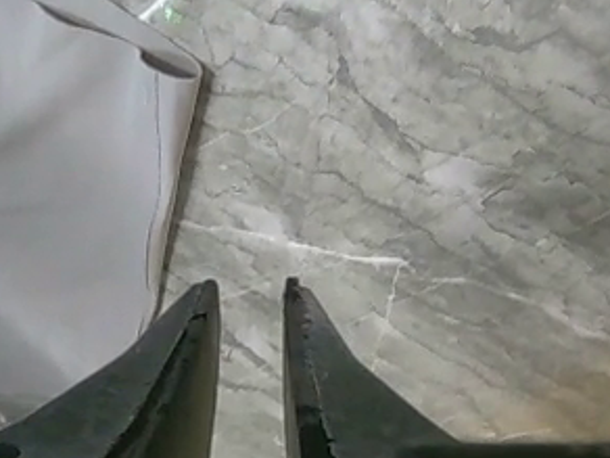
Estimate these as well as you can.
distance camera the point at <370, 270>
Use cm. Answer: 20.8 cm
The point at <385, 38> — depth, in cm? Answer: 17.3 cm
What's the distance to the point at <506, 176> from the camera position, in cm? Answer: 17.8 cm
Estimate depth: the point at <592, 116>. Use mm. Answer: 163 mm
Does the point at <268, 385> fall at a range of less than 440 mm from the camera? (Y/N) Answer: Y
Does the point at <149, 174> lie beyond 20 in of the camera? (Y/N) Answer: N
